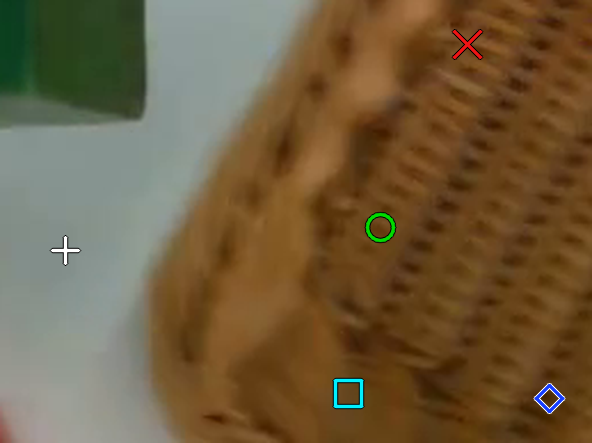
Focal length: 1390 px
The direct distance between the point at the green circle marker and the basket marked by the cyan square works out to 41 millimeters.
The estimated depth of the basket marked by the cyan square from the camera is 311 millimeters.
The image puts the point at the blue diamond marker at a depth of 340 millimeters.
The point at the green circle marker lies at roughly 327 millimeters from the camera.
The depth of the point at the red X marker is 320 millimeters.
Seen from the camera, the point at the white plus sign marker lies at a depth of 326 millimeters.
